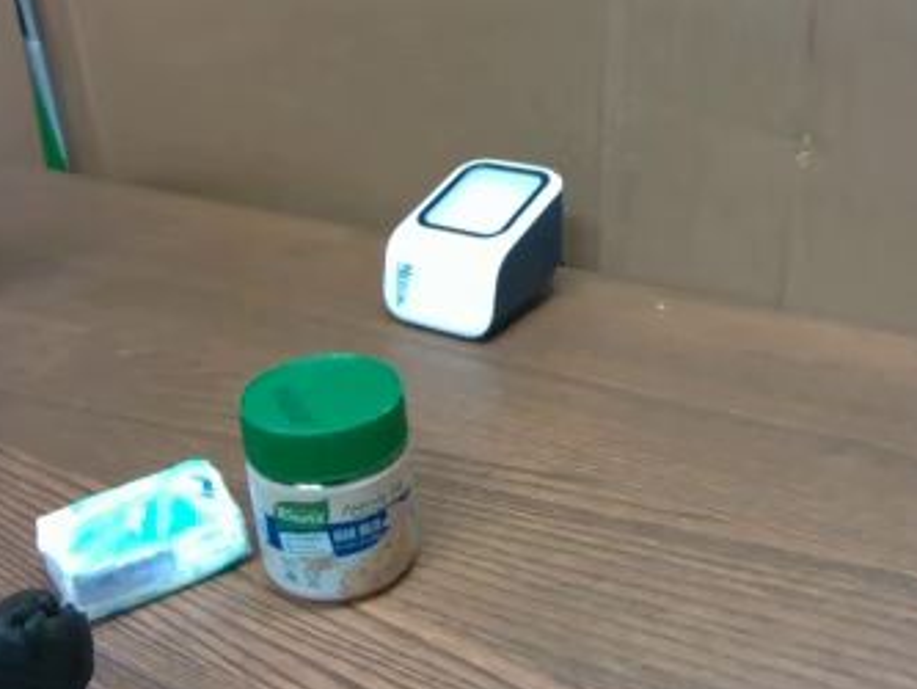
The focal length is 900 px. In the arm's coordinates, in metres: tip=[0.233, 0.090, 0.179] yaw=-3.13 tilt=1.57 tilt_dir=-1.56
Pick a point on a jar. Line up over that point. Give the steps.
Jar: pixel (323, 403)
Where the gripper would land: below the image
Gap right in the image ≈ -0.088 m
Gap up in the image ≈ 0.235 m
Image right, in the arm's axes = (cos(yaw), sin(yaw)) = (cos(-3.13), sin(-3.13)) = (-1.000, -0.012)
Image up, in the arm's axes = (-sin(yaw), cos(yaw)) = (0.012, -1.000)
Move = gap right × image right + gap up × image up = -0.088 × (-1.000, -0.012) + 0.235 × (0.012, -1.000) = (0.091, -0.234) m
Target = tip + move = (0.233, 0.090) + (0.091, -0.234) = (0.324, -0.144) m
Length of the move = √(0.091² + (-0.234)²) = 0.251 m
Already lined up (within 0.02 m)? 0.251 ≥ 0.02, so no
